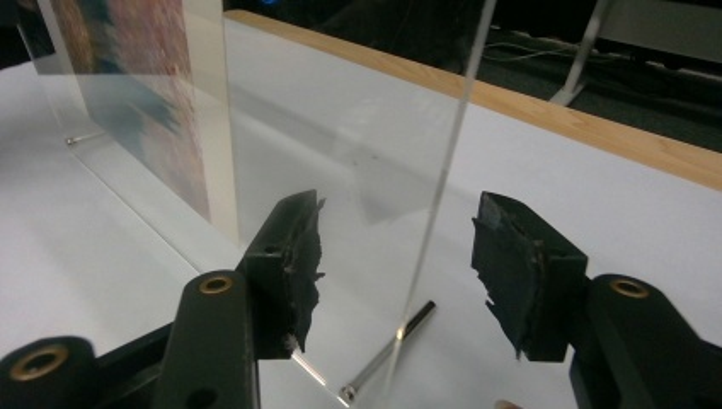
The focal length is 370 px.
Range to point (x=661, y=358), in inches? 2.0 in
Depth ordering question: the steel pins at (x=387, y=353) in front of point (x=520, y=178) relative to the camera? Yes
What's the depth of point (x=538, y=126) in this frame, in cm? 35.6 cm
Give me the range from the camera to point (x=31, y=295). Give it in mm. 216 mm
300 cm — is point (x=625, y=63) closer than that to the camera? Yes
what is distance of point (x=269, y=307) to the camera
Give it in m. 0.075 m
